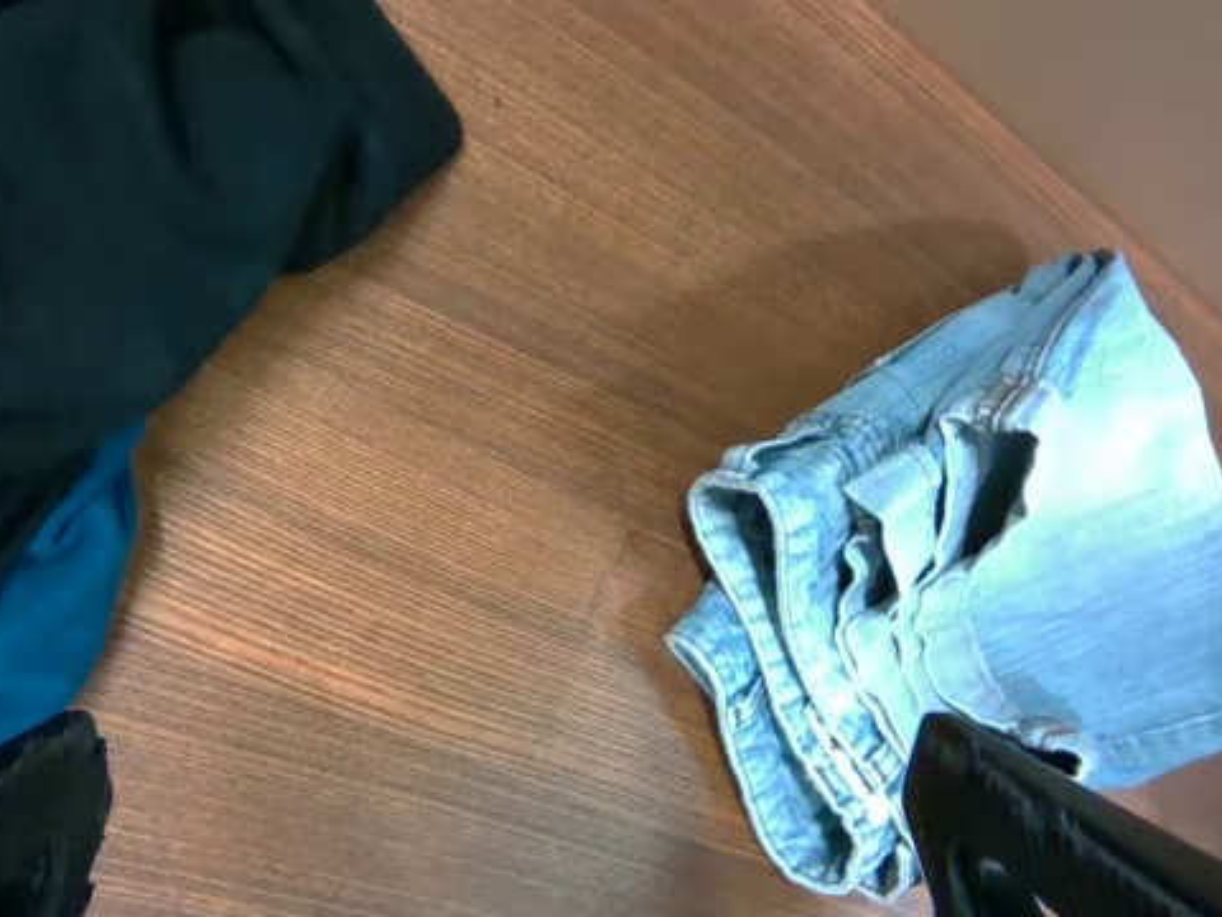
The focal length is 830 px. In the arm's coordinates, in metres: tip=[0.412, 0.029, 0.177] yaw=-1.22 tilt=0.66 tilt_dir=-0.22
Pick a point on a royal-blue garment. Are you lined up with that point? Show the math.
Royal-blue garment: at (6, 676)
Going straight down, the gripper lands at: (286, 608)
Error right in the image ≈ -0.075 m
Error up in the image ≈ -0.013 m
Image right, in the arm's axes = (cos(yaw), sin(yaw)) = (cos(-1.22), sin(-1.22)) = (0.344, -0.939)
Image up, in the arm's axes = (-sin(yaw), cos(yaw)) = (0.939, 0.344)
Move = error right × image right + error up × image up = -0.075 × (0.344, -0.939) + (-0.013) × (0.939, 0.344) = (-0.038, 0.066) m
New position = tip + move = (0.412, 0.029) + (-0.038, 0.066) = (0.374, 0.095) m
Length of the move = √((-0.038)² + 0.066²) = 0.076 m
Lined up (within 0.02 m)? 0.076 ≥ 0.02, so no
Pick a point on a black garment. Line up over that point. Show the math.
Black garment: at (21, 182)
Going straight down, the gripper lands at: (286, 608)
Error right in the image ≈ -0.072 m
Error up in the image ≈ 0.104 m
Image right, in the arm's axes = (cos(yaw), sin(yaw)) = (cos(-1.22), sin(-1.22)) = (0.344, -0.939)
Image up, in the arm's axes = (-sin(yaw), cos(yaw)) = (0.939, 0.344)
Move = error right × image right + error up × image up = -0.072 × (0.344, -0.939) + 0.104 × (0.939, 0.344) = (0.073, 0.103) m
New position = tip + move = (0.412, 0.029) + (0.073, 0.103) = (0.485, 0.132) m
Length of the move = √(0.073² + 0.103²) = 0.126 m
Already lined up (within 0.02 m)? 0.126 ≥ 0.02, so no
